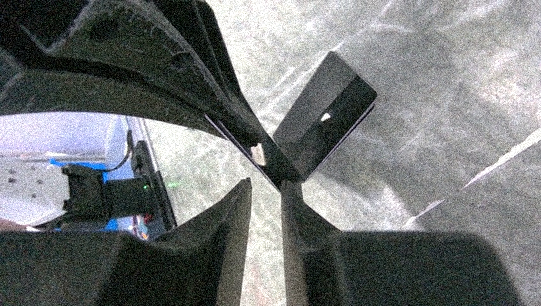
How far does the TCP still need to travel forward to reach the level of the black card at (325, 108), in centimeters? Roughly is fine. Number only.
8

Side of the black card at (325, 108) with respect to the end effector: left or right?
right

